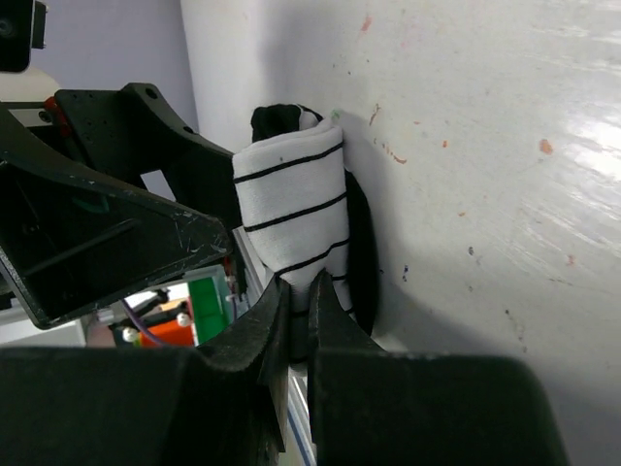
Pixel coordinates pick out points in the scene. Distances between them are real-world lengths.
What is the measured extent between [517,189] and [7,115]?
0.598 feet

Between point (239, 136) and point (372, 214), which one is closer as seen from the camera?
point (372, 214)

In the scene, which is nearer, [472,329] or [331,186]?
[472,329]

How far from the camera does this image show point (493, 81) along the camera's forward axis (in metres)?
0.077

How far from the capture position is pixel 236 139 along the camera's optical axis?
362 mm

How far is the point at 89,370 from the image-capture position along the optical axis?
32 millimetres

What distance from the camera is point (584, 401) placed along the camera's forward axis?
0.072m

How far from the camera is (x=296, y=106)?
0.145 metres

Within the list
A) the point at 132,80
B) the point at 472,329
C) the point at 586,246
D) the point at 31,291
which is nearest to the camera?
the point at 586,246

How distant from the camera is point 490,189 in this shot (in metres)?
0.084

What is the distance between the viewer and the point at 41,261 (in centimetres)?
15.1

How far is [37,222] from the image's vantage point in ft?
0.509

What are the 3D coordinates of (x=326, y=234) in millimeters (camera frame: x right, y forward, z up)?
(3, 134, -1)

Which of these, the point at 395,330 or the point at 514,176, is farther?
the point at 395,330

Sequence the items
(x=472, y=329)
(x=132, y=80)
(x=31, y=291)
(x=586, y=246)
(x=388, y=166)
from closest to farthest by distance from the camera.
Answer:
(x=586, y=246)
(x=472, y=329)
(x=388, y=166)
(x=31, y=291)
(x=132, y=80)

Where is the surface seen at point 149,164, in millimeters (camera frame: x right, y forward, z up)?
(-99, 222, 39)

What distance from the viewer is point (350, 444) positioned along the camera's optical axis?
29 mm

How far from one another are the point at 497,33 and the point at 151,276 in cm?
13.6

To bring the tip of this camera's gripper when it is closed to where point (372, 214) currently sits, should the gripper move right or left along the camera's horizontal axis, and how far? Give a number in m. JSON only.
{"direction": "right", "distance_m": 0.025}

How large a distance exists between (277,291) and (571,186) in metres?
0.080

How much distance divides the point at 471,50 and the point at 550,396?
0.075m

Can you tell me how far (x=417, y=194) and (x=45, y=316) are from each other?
148 mm

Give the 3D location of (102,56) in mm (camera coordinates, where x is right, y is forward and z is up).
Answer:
(-359, 626, 289)

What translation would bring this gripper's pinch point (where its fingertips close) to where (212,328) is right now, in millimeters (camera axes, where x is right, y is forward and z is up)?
(-228, 692, -197)

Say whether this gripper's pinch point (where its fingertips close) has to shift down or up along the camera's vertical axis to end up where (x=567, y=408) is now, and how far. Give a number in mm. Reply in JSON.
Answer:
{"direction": "down", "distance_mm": 17}

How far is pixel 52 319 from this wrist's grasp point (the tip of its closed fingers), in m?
0.102

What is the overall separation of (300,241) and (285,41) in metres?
0.111
